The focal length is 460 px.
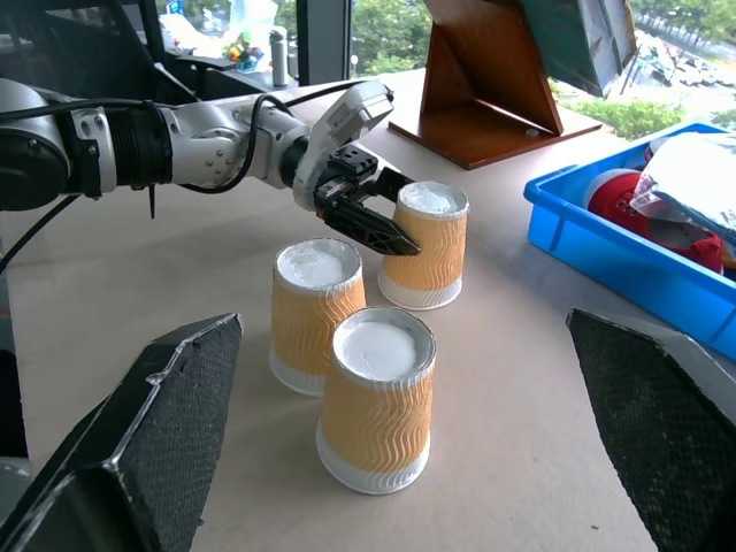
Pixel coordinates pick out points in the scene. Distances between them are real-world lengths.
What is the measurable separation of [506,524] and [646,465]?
20.0cm

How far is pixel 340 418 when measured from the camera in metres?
0.245

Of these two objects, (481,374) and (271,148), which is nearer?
(481,374)

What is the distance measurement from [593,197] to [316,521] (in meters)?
0.390

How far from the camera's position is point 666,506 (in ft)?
0.228

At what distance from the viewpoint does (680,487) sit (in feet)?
0.219

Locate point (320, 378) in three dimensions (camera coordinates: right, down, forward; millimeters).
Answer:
(-28, 67, 300)

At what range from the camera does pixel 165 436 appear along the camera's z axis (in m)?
0.066

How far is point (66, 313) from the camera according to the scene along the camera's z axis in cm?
35.3

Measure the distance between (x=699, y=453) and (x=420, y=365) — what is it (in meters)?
0.170

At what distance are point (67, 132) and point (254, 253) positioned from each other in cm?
17.2

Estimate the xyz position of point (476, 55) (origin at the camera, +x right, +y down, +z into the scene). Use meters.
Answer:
(0.158, -0.308, 0.618)

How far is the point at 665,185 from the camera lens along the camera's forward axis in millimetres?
379

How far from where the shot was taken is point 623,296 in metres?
0.397

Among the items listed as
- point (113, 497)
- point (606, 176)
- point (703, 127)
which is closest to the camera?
point (113, 497)

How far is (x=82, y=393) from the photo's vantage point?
299 millimetres

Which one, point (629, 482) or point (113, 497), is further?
point (629, 482)

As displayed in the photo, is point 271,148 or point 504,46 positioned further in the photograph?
point 504,46

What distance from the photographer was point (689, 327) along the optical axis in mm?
359

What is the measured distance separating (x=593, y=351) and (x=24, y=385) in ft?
1.145

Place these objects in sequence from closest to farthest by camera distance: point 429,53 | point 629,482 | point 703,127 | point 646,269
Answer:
point 629,482 → point 646,269 → point 703,127 → point 429,53

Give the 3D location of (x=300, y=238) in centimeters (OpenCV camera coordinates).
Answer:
(-6.0, -3.9, 43.8)
